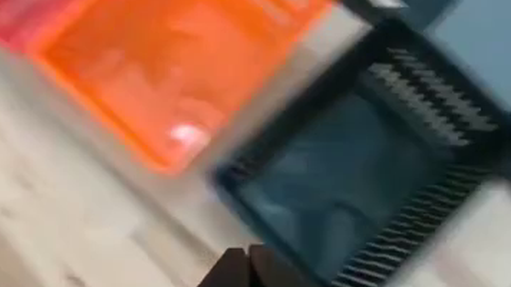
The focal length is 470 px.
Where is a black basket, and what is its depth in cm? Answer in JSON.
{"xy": [368, 162], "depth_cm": 35.8}
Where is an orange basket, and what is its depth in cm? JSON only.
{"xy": [167, 43], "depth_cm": 34.9}
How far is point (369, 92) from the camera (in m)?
0.365
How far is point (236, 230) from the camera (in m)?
0.349
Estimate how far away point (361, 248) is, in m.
0.347
